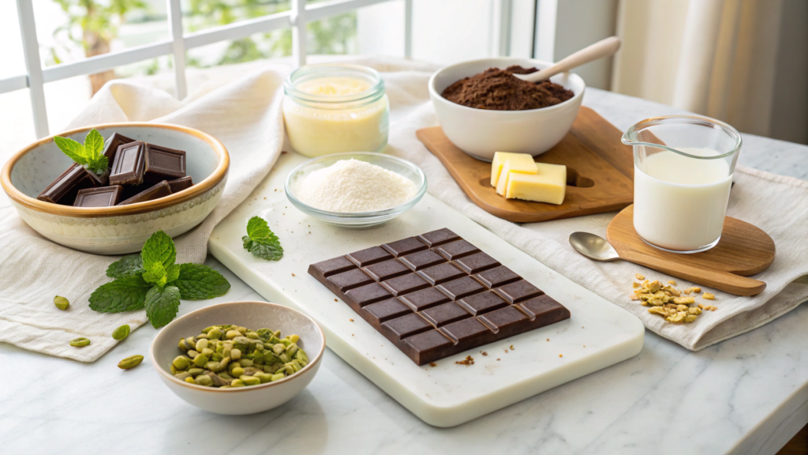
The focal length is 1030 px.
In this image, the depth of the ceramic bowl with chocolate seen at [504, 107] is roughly 0.901 m.
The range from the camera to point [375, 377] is 0.668 m.
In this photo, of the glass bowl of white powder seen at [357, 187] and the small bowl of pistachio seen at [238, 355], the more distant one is the glass bowl of white powder.
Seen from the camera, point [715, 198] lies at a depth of 0.753 m.
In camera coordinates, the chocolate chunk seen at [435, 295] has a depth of 0.720 m.
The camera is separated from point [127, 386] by 0.666 m.
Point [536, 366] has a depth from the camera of 0.666 m.
